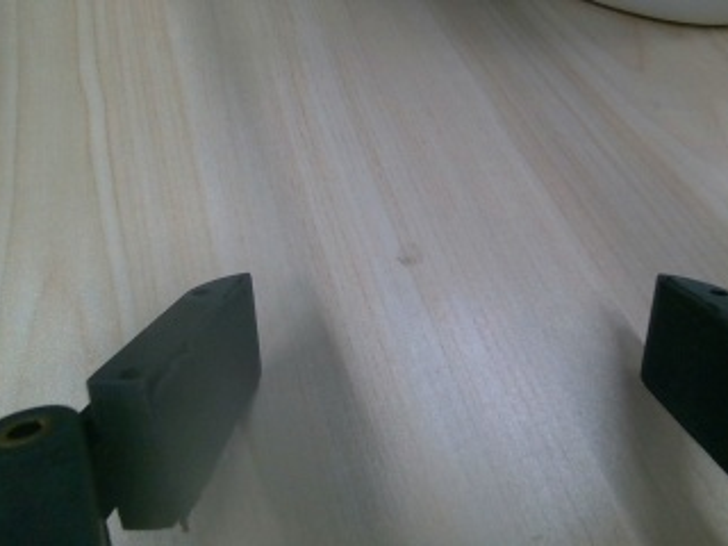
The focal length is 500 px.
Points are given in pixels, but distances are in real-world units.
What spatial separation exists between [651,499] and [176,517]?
80 millimetres

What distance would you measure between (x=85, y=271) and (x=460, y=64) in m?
0.115

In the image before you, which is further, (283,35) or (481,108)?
(283,35)

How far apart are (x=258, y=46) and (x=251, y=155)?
45mm

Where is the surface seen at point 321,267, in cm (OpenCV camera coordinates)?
(-0.9, -0.1, 11.5)

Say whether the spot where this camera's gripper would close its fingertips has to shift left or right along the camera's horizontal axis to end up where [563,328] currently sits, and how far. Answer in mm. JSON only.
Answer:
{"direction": "right", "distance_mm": 24}

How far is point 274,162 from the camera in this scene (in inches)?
5.20

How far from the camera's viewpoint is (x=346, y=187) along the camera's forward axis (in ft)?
0.414

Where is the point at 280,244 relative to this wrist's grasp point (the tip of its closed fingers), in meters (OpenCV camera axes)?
(-0.038, -0.013, 0.008)

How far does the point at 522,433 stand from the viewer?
9.4cm

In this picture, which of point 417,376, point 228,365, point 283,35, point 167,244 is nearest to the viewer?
point 228,365

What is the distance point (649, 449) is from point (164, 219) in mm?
119

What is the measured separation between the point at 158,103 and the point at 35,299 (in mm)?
63

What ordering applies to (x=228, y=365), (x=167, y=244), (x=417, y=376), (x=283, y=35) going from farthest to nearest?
1. (x=283, y=35)
2. (x=167, y=244)
3. (x=417, y=376)
4. (x=228, y=365)

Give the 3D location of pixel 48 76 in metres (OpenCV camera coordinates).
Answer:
(-0.094, -0.059, 0.155)

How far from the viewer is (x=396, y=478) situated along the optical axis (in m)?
0.092

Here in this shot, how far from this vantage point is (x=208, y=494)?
0.307ft

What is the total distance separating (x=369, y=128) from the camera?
0.135 metres

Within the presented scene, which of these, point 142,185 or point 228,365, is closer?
point 228,365

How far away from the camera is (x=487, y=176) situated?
4.91 inches

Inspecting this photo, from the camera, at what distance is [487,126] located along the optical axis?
0.133 meters

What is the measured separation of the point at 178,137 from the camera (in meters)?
0.139

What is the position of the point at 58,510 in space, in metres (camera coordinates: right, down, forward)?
(-0.028, 0.022, 0.047)

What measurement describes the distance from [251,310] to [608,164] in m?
0.097

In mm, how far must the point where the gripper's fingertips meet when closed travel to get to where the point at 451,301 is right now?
3

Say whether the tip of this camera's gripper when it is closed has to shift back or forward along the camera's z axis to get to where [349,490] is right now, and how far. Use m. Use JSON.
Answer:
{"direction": "back", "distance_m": 0.019}

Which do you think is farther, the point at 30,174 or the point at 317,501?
the point at 30,174
